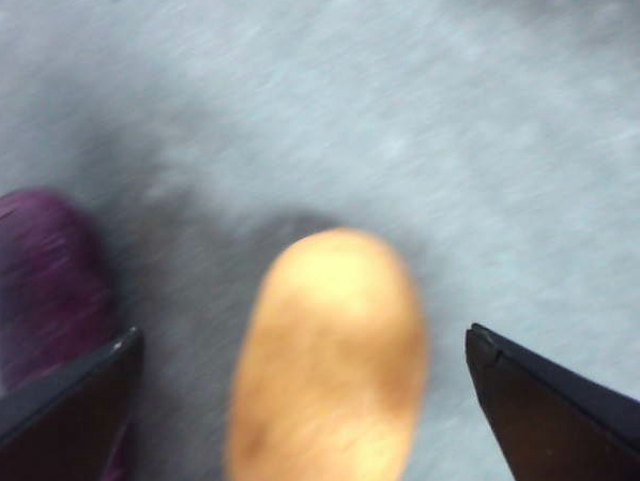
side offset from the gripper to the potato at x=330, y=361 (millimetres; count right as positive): 7
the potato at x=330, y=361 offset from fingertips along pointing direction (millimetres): 5
